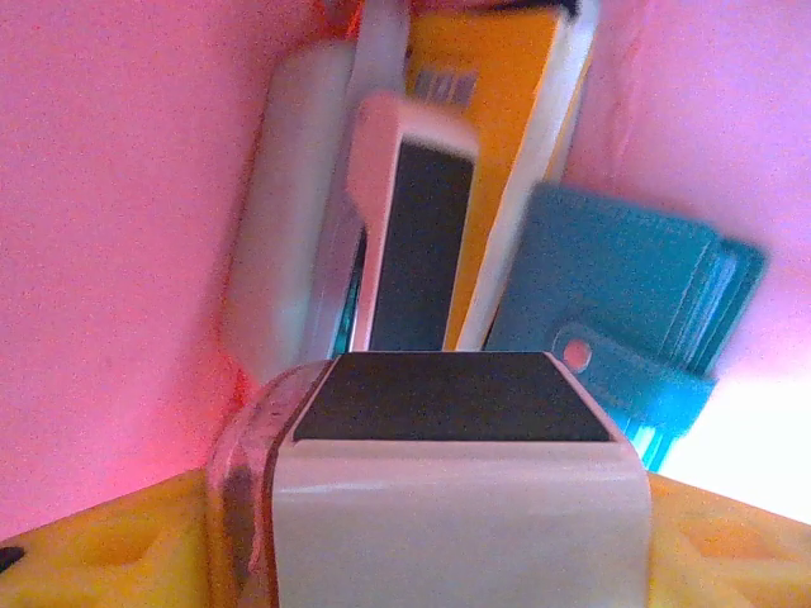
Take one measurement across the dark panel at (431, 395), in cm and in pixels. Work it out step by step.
Real size ≈ 4.1 cm
Opposite edges: (317, 394), (580, 397)
Size in pixels = sqrt((580 - 317)^2 + (397 - 394)^2) = 263 px
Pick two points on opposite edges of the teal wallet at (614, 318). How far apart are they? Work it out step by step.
Real size ≈ 8.0 cm
Opposite edges: (511, 272), (714, 363)
Size in pixels = sqrt((714 - 511)^2 + (363 - 272)^2) = 222 px
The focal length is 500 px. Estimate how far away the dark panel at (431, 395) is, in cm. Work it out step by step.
Distance = focal length * real size / size in pixels = 500 * 4.1 / 263 = 7.8 cm
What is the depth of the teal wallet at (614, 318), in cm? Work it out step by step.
Distance = focal length * real size / size in pixels = 500 * 8.0 / 222 = 18.0 cm
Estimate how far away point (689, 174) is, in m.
0.165
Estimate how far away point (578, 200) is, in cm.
18.2
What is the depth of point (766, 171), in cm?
14.8
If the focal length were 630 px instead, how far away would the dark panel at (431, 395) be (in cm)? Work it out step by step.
Distance = focal length * real size / size in pixels = 630 * 4.1 / 263 = 9.8 cm
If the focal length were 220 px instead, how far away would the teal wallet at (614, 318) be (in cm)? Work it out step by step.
Distance = focal length * real size / size in pixels = 220 * 8.0 / 222 = 7.9 cm
